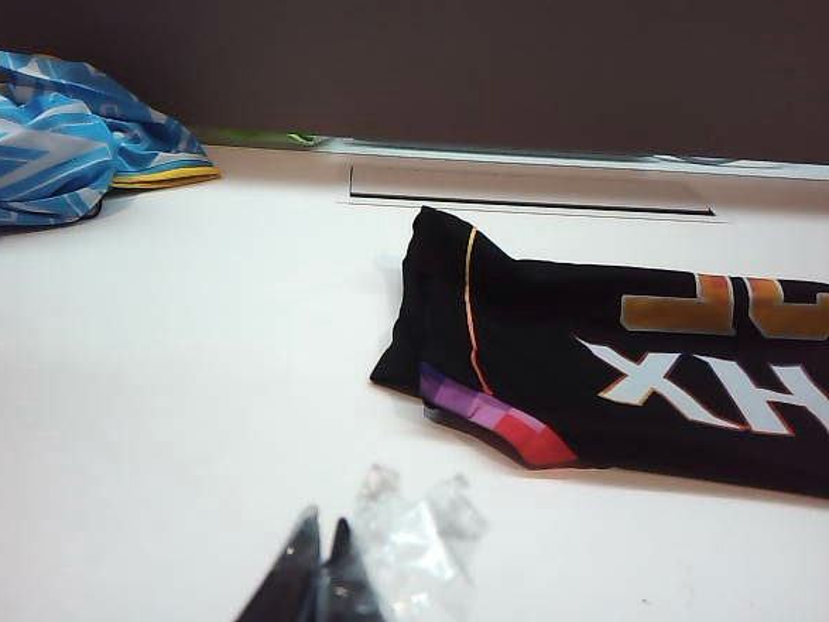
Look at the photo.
tool tip to the jersey @ (680, 373), distance please
[centimeters] Don't use digits.
thirty-five centimetres
